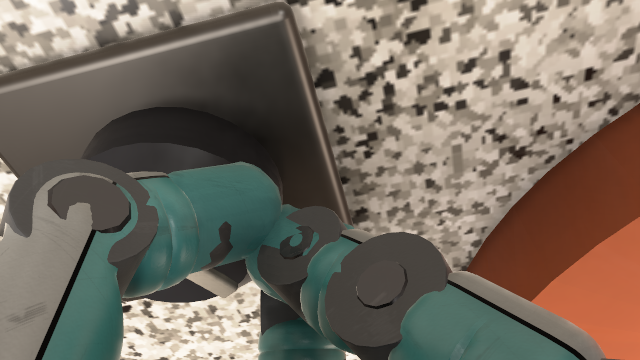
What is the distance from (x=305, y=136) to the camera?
14.2 cm

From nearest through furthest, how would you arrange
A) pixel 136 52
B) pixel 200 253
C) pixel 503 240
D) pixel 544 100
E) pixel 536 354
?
1. pixel 536 354
2. pixel 200 253
3. pixel 136 52
4. pixel 544 100
5. pixel 503 240

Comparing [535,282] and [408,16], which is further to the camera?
[535,282]

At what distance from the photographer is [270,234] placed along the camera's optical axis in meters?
0.11

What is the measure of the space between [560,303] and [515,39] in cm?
8.7

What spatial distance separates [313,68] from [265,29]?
0.069 feet

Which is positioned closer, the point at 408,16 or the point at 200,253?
the point at 200,253

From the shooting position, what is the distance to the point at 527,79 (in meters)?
0.14

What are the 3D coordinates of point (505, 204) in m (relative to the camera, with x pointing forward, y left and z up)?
(0.174, -0.069, -0.009)

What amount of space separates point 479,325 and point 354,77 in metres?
0.09

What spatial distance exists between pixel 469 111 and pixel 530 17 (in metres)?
0.03

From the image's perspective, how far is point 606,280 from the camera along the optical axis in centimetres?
14.9

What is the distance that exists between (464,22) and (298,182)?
69 mm

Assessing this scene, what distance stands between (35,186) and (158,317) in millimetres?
150

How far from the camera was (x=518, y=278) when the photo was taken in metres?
0.16

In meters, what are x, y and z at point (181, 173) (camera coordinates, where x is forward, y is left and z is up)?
(0.098, 0.029, 0.001)

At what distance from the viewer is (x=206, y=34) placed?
0.12 m

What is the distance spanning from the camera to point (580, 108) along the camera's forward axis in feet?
0.49

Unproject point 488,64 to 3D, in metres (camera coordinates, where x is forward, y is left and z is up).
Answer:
(0.138, -0.050, 0.034)

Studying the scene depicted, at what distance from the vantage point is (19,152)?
14.1 centimetres

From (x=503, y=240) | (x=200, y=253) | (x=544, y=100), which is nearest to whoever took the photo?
(x=200, y=253)

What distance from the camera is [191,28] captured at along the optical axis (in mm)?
122

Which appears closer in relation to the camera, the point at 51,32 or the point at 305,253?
the point at 305,253
